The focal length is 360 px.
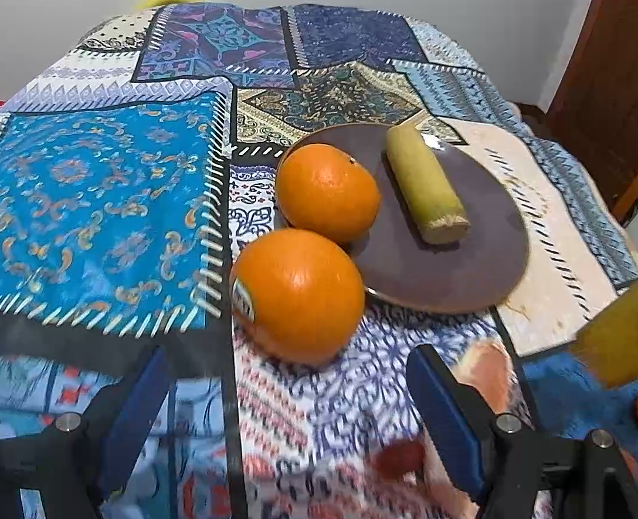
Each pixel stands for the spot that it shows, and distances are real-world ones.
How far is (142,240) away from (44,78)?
11.66 inches

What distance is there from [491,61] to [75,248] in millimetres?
1970

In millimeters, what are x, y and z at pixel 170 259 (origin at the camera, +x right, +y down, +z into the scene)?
(-88, 0, 202)

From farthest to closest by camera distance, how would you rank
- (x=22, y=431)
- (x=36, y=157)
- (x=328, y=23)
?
(x=328, y=23) → (x=36, y=157) → (x=22, y=431)

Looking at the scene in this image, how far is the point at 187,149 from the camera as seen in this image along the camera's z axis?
0.26m

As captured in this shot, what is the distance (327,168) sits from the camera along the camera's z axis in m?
0.20

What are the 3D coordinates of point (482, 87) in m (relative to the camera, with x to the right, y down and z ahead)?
(0.256, -0.259, 0.468)

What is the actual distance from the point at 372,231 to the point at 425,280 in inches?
1.96

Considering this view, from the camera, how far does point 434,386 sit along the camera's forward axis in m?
0.09

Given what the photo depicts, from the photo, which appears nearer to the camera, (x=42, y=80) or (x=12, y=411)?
(x=12, y=411)

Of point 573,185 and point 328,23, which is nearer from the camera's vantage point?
point 573,185

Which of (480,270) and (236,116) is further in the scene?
(236,116)

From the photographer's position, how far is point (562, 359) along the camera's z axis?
20.5cm

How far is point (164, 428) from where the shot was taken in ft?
0.49

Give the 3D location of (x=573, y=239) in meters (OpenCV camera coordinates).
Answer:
(0.249, -0.018, 0.287)

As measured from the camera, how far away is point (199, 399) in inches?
6.34

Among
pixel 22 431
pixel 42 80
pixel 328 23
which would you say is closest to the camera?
pixel 22 431

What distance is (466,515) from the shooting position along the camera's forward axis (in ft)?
0.43

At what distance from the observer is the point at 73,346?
0.16 meters

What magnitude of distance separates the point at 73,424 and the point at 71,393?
0.10 m

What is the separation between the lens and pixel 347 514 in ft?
0.45

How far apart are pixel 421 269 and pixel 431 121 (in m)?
0.23

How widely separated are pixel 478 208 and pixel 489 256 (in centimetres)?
5.1
